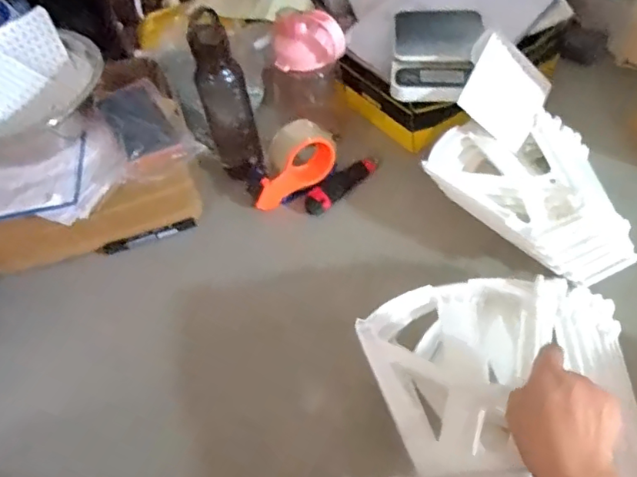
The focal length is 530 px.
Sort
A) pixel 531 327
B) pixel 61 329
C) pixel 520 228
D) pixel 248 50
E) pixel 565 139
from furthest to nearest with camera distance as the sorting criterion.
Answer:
pixel 248 50 > pixel 565 139 > pixel 61 329 > pixel 520 228 > pixel 531 327

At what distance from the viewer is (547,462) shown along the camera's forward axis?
379 millimetres

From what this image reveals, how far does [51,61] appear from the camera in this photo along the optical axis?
0.83m

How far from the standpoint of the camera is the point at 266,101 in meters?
0.94

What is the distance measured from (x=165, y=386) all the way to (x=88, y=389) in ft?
0.28

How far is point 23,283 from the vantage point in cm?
76.7

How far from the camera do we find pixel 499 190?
2.289 ft

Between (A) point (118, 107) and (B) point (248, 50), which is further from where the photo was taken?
(B) point (248, 50)

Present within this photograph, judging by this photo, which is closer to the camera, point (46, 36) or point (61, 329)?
point (61, 329)

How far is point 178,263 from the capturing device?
80.1 centimetres

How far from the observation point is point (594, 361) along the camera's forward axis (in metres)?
0.56

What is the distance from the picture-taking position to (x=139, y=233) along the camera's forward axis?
32.72 inches

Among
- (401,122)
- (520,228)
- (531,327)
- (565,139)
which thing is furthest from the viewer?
(401,122)

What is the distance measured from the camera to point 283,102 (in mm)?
928

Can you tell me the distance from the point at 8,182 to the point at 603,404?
0.75 meters

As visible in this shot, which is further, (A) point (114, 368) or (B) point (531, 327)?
(A) point (114, 368)

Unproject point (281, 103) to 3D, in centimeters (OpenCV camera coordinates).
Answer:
(-5.7, -22.2, 92.8)

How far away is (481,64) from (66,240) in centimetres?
65.8

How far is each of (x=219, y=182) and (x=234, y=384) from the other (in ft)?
1.15

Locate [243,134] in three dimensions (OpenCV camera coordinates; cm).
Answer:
(-11.0, -15.4, 83.6)

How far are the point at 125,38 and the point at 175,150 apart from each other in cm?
48.8

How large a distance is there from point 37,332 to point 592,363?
0.67 metres

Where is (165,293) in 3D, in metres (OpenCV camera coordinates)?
(-0.215, 0.081, 0.773)
